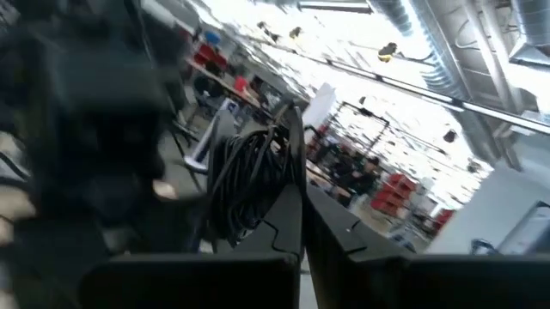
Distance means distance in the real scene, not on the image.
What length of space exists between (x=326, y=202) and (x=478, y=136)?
4.92 meters

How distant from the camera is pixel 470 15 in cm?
261.9

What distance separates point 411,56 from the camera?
11.568 ft

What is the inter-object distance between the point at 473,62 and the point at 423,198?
7.139ft

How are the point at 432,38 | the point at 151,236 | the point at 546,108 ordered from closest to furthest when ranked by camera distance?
the point at 151,236 → the point at 546,108 → the point at 432,38

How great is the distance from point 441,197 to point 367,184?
1.67 metres

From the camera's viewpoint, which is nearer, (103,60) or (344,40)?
(103,60)

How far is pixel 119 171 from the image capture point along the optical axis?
142 mm

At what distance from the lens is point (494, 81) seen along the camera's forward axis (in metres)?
3.16

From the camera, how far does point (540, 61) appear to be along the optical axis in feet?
7.16

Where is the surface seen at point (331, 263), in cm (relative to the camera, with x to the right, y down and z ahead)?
(1.4, 2.7, 6.7)

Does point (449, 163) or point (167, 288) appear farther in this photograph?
point (449, 163)

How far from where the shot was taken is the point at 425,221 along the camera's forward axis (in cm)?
434.0

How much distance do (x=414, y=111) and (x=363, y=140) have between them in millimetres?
1364

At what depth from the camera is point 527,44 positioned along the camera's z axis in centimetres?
213.1

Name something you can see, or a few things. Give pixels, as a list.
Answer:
- cord [249, 182]

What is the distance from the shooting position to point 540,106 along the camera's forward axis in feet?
8.47

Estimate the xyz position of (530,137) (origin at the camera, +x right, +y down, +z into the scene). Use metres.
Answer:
(3.416, -0.193, 3.657)
